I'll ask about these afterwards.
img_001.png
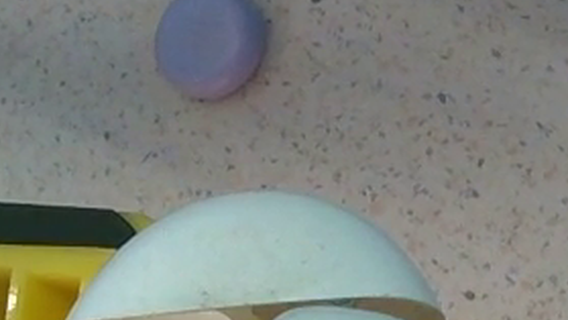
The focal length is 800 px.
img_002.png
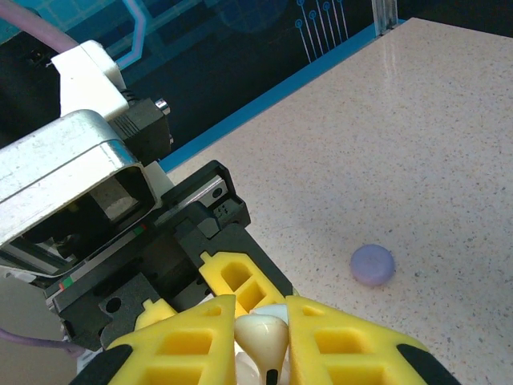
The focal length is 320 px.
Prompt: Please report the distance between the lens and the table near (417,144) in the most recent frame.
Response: 47.0 cm.

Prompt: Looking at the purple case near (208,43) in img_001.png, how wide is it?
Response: 4.9 cm.

